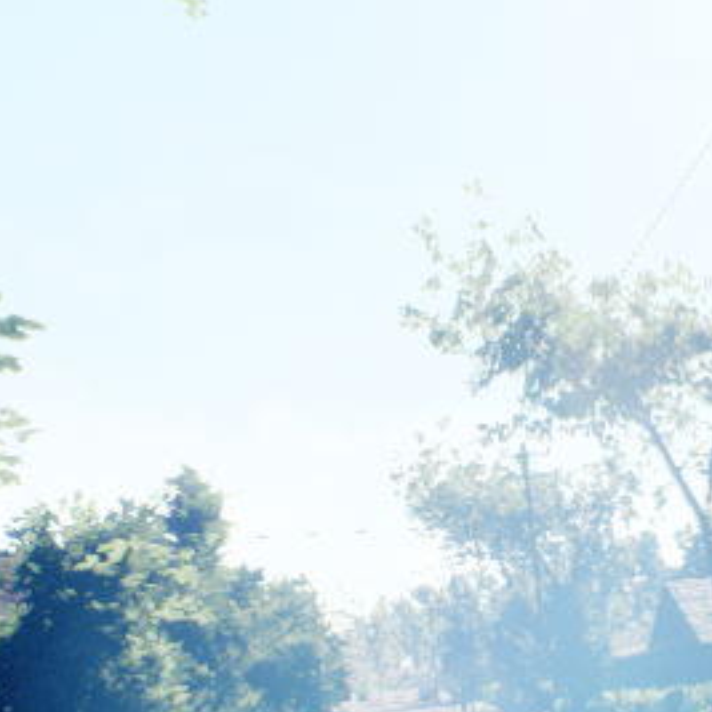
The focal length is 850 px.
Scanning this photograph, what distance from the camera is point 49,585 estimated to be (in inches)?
494

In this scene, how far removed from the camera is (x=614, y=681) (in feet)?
201

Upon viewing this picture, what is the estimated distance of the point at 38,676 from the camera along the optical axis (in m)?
11.3

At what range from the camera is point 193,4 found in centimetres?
1186

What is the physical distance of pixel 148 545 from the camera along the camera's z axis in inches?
502

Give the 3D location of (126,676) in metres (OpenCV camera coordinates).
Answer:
(-2.95, 4.29, 11.52)

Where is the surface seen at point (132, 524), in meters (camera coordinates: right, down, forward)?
(-3.19, 2.62, 13.40)

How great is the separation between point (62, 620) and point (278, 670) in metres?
14.0

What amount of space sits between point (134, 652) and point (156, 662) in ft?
1.82

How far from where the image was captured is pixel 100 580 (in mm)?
12541

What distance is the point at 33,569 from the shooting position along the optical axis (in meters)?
13.0

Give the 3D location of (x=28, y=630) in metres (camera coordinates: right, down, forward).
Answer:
(-4.42, 3.93, 12.56)

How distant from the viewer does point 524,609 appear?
118ft

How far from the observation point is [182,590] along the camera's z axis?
19.6 metres
